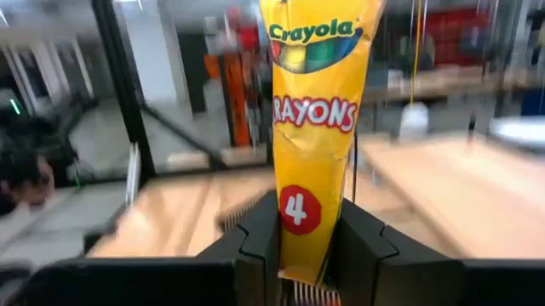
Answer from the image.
Prompt: closest to cam between the surface at column 36, row 180 and the surface at column 181, row 225? Tell me briefly.
Response: The surface at column 181, row 225 is closer.

Prompt: closest to cam between the surface at column 259, row 226 and the surface at column 163, row 19? Tell me briefly.
Response: The surface at column 259, row 226 is closer.

Prompt: closest to cam between the surface at column 285, row 263 and the surface at column 25, row 50? Tell me briefly.
Response: The surface at column 285, row 263 is closer.

Prompt: I'd like the distance from the camera to the surface at column 469, row 28. Tell me briefly.
Response: Its depth is about 363.9cm.

Prompt: Estimate the real-world distance between the surface at column 36, row 180 and the surface at column 259, row 226. Tell me briefly.
Response: ~80.4cm

